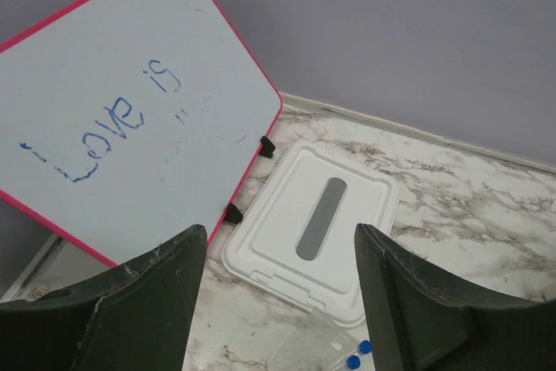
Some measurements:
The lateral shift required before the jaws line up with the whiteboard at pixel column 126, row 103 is 7.6 in left.
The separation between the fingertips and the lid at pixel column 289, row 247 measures 13.3 in.
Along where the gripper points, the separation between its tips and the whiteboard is 9.8 in.
